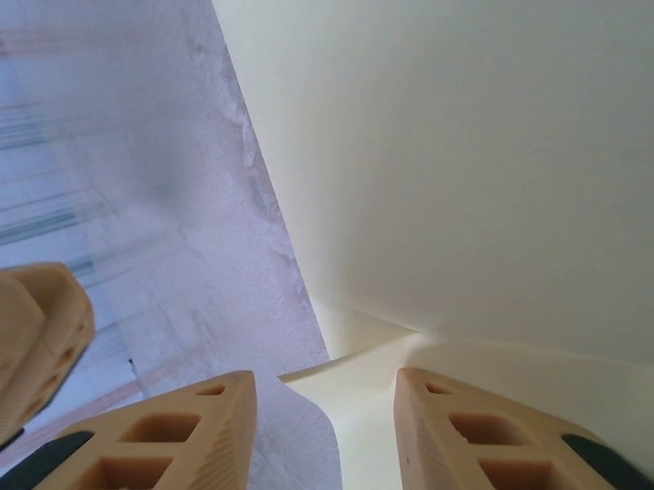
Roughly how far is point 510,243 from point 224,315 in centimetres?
14.6

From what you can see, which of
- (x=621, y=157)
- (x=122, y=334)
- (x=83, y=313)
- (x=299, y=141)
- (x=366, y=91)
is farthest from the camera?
(x=122, y=334)

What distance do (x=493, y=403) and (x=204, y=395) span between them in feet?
0.178

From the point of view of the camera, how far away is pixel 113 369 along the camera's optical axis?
2.082ft

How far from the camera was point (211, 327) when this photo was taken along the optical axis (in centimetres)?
20.8

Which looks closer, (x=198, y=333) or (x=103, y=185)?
(x=198, y=333)

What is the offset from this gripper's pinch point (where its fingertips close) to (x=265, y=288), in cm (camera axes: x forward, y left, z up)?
(4.5, 2.1, 1.8)

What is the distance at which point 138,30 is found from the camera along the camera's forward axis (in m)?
0.144

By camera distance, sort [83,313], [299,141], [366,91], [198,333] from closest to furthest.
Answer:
1. [366,91]
2. [299,141]
3. [83,313]
4. [198,333]

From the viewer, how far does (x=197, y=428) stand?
0.066 meters

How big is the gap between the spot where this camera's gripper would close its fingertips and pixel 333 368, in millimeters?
5

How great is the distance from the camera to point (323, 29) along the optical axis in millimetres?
76

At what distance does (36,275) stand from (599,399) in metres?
0.126

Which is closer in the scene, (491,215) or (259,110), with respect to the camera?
(491,215)

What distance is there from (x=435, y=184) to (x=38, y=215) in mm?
597

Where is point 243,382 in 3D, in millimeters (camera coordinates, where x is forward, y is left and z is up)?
(83, 17, -29)

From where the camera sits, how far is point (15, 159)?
493mm

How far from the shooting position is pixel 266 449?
0.210 meters

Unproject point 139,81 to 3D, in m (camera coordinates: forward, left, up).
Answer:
(0.161, 0.075, 0.065)

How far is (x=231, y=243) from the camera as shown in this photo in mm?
147

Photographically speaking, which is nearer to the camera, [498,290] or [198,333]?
[498,290]

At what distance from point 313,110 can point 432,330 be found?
0.173 feet

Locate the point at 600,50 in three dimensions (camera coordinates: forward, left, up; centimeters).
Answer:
(4.5, -3.1, 2.2)

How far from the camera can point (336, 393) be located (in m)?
0.100

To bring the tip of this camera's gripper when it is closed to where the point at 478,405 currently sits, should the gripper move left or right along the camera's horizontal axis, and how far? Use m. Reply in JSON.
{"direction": "right", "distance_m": 0.027}

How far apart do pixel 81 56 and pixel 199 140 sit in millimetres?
138

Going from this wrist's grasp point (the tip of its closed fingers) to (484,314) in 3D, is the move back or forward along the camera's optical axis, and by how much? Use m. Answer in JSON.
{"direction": "back", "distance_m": 0.023}
